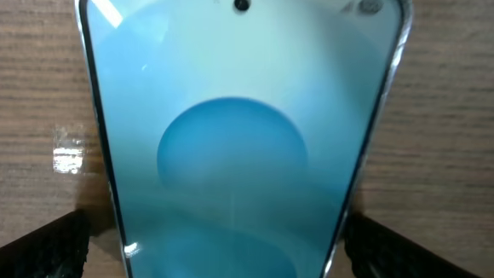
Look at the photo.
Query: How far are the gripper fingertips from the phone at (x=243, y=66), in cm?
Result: That's about 6cm.
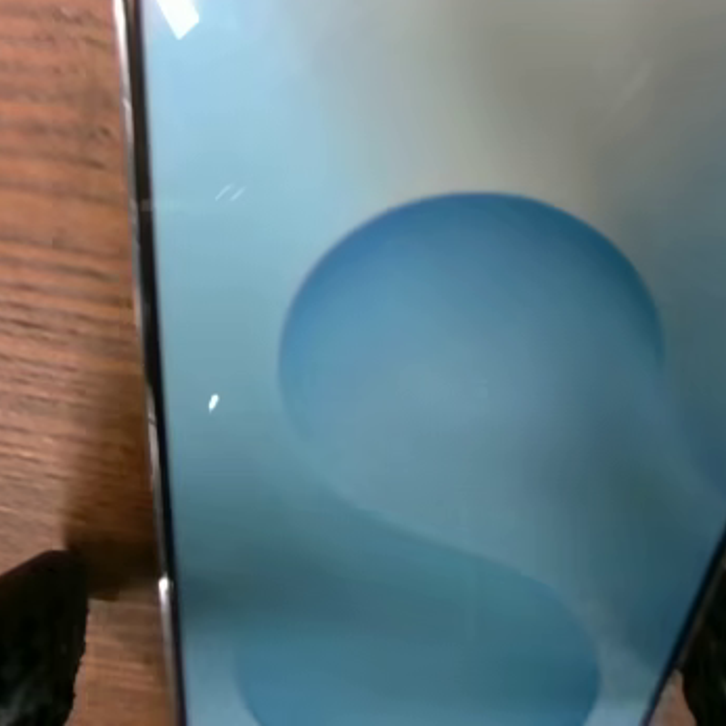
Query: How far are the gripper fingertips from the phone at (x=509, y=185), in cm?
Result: That's about 6cm.
